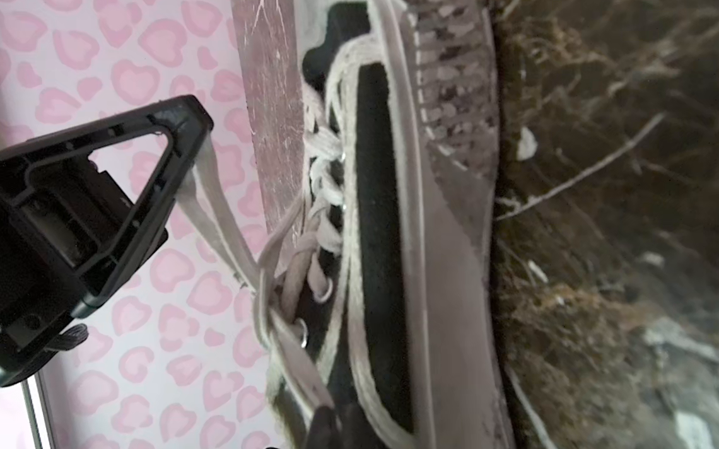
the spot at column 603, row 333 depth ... 0.106 m
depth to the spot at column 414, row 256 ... 0.116 m
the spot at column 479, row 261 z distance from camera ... 0.131 m
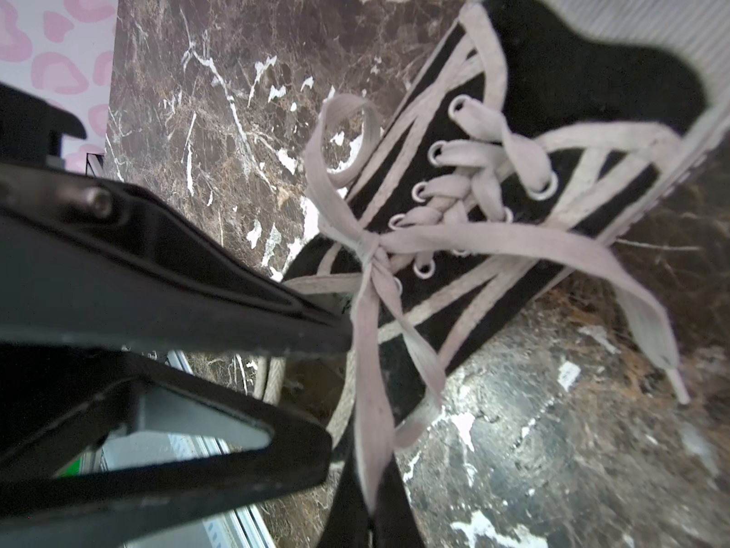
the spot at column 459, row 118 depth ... 0.106 m
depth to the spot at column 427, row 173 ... 0.115 m
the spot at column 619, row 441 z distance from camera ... 0.118 m
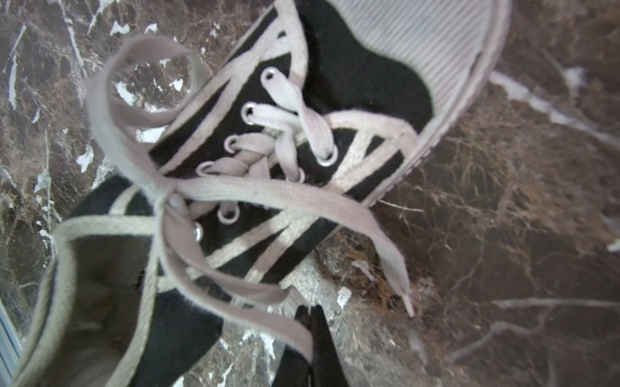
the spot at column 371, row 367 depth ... 0.118 m
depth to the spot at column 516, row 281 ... 0.098 m
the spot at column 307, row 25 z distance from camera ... 0.086 m
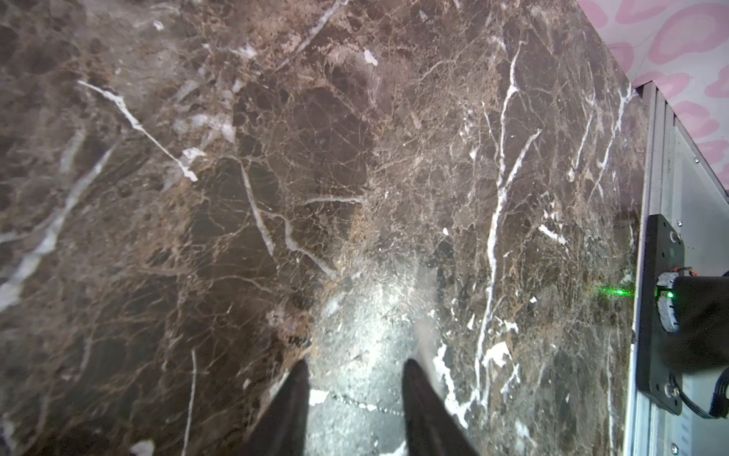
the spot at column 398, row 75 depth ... 0.176 m
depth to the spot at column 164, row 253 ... 0.109 m
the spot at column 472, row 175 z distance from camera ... 0.194 m
